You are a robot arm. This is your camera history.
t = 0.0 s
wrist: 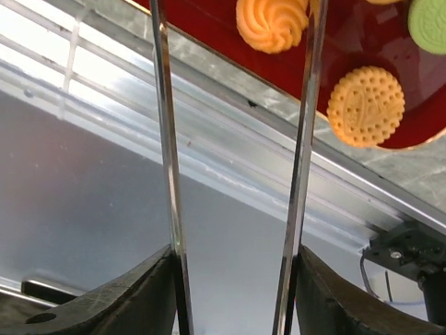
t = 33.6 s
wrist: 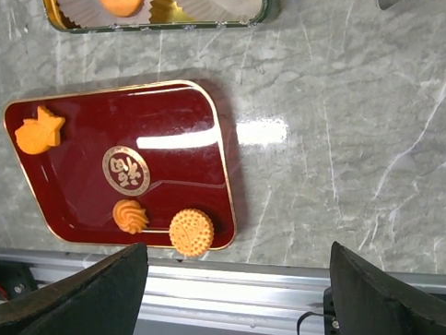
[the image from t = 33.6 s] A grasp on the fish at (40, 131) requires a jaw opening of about 0.045 metres.
